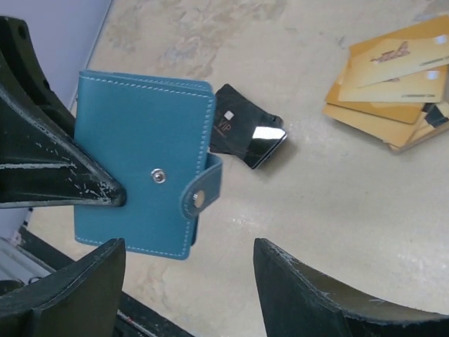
### Answer true or false: in the wrist camera view, the gripper is to the left of the orange-gold card located at (420, 48).
True.

### With y growing downward, would a filter keeping objects whose y is greater than the y of the black card located at (247, 135) keep the orange-gold card located at (420, 48)?
No.

### Turn the image a quarter turn counterclockwise. Which of the orange-gold card located at (420, 48) or the black card located at (247, 135) would then be further right?
The black card.

### Of the right or left border of the picture, which does the orange-gold card located at (420, 48) sit away from?
Left.

